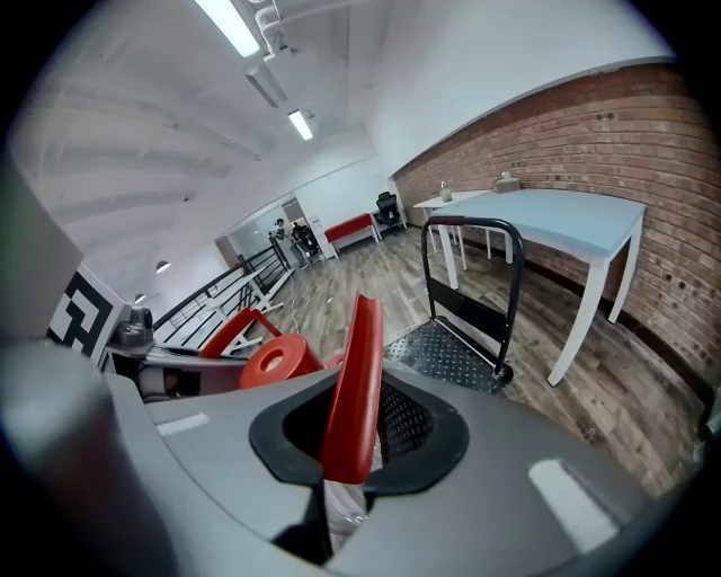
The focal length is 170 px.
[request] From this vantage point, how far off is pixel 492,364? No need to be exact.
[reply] 0.61 m
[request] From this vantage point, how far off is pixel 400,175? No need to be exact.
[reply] 3.31 m
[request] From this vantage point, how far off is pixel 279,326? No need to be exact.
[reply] 2.09 m
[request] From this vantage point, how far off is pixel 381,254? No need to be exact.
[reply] 3.06 m
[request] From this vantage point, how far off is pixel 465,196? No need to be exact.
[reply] 1.36 m
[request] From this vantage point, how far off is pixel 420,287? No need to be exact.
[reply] 1.69 m
